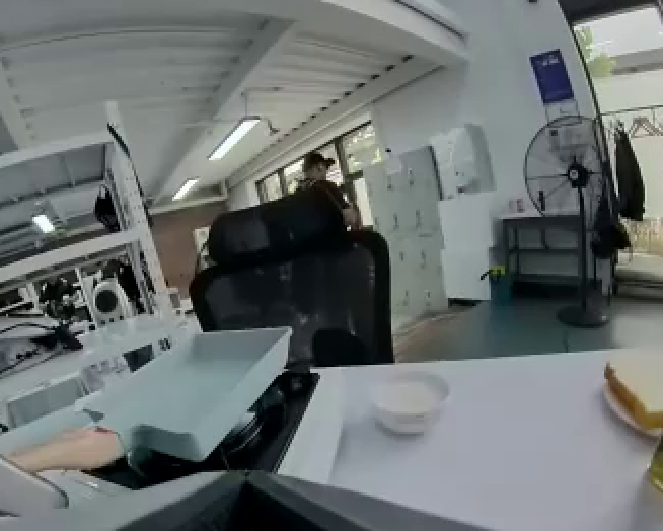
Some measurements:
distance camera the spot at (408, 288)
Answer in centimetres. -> 372.1 cm
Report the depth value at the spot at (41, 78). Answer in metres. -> 1.468 m
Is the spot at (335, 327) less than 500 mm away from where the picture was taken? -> nope
